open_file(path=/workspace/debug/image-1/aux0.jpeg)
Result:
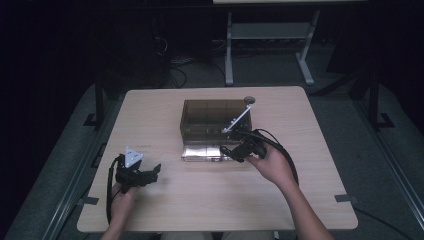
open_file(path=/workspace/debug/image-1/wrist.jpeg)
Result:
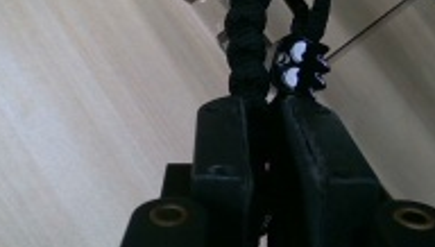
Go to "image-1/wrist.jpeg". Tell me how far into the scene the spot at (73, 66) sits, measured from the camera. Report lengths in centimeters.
21

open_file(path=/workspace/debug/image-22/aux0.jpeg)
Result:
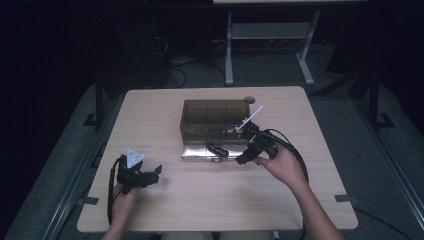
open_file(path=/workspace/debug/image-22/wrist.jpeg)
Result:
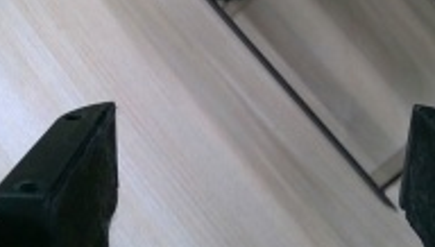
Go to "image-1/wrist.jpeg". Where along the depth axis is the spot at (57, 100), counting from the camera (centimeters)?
21

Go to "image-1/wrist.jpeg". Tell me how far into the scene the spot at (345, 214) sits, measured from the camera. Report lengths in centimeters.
7

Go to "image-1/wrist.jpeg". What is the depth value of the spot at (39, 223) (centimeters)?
21

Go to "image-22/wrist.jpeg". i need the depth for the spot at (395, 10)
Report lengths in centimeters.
20

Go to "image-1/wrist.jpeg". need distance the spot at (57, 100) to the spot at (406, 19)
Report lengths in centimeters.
15

